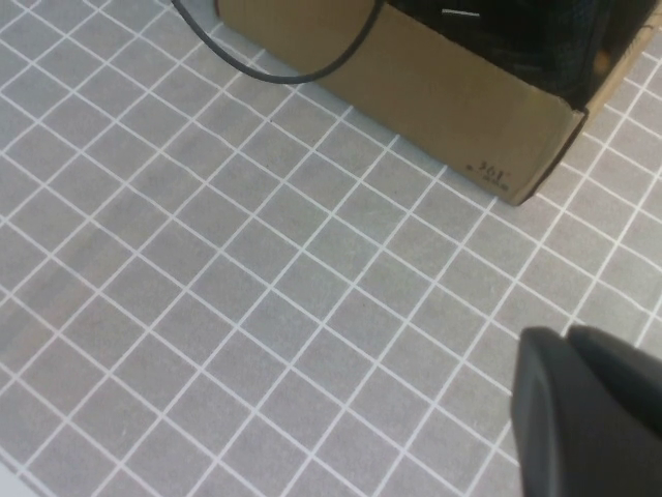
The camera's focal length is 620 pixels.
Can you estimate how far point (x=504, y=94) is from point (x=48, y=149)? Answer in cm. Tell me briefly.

35.1 cm or so.

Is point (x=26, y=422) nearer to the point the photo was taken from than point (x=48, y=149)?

yes

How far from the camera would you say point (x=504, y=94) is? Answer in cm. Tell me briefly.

The depth is 41.9 cm.

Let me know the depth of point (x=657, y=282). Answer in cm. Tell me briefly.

Around 47.9 cm.

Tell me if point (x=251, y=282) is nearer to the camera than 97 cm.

yes

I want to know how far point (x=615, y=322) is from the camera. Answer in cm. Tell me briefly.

Around 46.3 cm.

